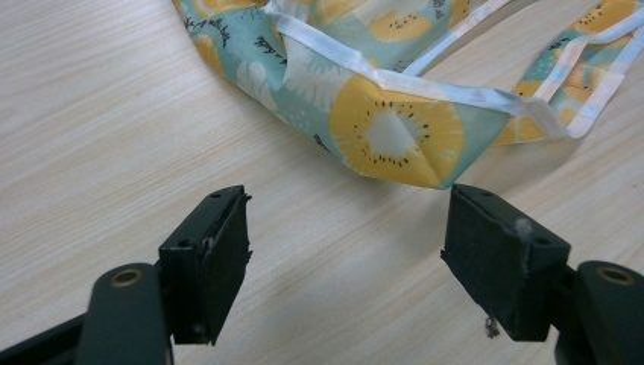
The surface at (416, 120): more than 2 inches from the lens or not? Write 1 for yes and 0 for no. 1
i need the depth for the surface at (307, 347)
No need to be exact. Reply in plain English. It's about 5 inches away.
Range to the surface at (281, 279)? No need to be exact. Reply in plain English. That's 5 inches.
Tell me the distance from the viewpoint to the surface at (254, 50). No need to be exact. Reply in plain English. About 6 inches.
